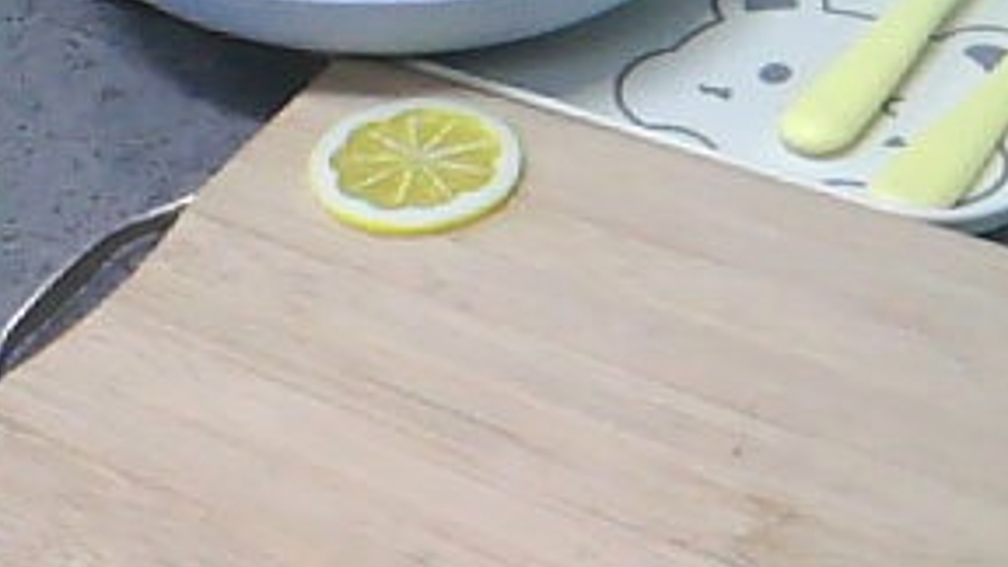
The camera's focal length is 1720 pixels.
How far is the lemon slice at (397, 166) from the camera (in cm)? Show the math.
Actual size ~ 5.8 cm
Edge pixels: (309, 166), (519, 166)
Size in the image = 519 - 309 = 210 px
Distance = focal length * actual size / size in the image = 1720 * 5.8 / 210 = 47.5 cm
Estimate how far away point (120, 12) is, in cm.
57.3
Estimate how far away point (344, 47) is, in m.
0.499
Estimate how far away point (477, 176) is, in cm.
46.9
